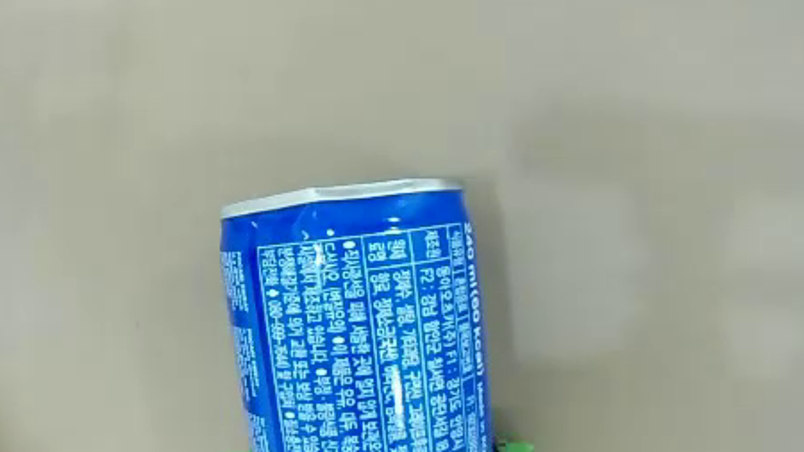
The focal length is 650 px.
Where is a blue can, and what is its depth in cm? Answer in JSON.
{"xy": [361, 392], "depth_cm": 10.7}
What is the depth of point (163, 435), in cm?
19.5
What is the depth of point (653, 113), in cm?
12.5
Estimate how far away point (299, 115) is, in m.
0.16
